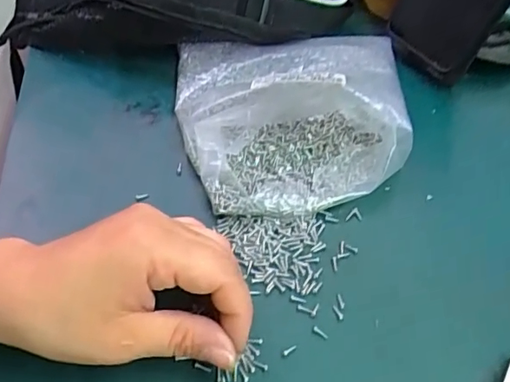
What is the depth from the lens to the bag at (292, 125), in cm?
35.9
